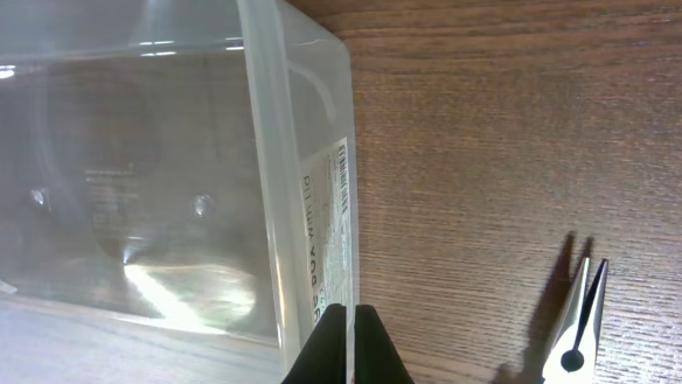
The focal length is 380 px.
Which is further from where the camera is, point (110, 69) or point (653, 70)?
point (110, 69)

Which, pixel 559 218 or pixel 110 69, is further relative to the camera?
pixel 110 69

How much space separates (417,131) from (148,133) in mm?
145

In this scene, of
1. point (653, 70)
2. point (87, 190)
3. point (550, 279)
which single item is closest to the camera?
point (653, 70)

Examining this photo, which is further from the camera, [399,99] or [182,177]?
[182,177]

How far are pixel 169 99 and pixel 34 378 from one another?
10.46 inches

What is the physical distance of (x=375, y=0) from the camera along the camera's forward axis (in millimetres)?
158

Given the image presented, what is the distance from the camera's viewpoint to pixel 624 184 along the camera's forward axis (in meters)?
0.148

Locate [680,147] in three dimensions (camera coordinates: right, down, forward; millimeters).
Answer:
(129, -17, 140)

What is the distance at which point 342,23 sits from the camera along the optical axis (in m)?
0.164

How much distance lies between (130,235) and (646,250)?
266mm

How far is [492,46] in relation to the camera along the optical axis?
0.149 m

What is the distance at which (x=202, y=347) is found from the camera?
239 millimetres

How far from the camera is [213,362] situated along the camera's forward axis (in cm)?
23.9

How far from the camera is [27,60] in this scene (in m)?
0.219

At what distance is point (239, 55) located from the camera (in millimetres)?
179

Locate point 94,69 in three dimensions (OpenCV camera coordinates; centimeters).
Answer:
(-13.5, -6.7, 20.7)

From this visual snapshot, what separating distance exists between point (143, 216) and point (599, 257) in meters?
0.236

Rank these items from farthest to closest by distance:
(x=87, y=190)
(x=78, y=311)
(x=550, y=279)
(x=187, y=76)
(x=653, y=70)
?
(x=78, y=311), (x=87, y=190), (x=187, y=76), (x=550, y=279), (x=653, y=70)

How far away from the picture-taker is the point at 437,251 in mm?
178

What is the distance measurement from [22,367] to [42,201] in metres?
0.152

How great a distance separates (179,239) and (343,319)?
16.5cm

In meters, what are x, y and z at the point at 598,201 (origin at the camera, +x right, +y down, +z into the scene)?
(0.106, 0.004, 0.153)
